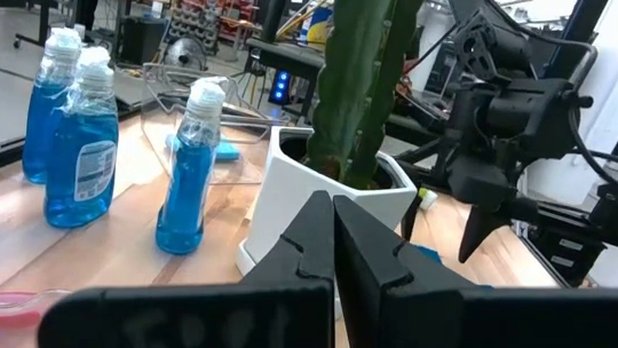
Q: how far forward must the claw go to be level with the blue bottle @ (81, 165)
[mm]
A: Counting only the direction the gripper points, the blue bottle @ (81, 165) is ahead of the jaw tips by 219 mm.
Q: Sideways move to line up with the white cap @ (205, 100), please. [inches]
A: The lateral move that lines the hand up with the white cap @ (205, 100) is 3.7 in to the left.
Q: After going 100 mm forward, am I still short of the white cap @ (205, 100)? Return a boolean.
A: True
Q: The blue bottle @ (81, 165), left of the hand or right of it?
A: Compared with the jaws, the blue bottle @ (81, 165) is off to the left.
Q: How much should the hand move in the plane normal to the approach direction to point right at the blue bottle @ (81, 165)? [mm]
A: The alignment correction needed for the blue bottle @ (81, 165) in gripper coordinates is 216 mm to the left and 79 mm down.
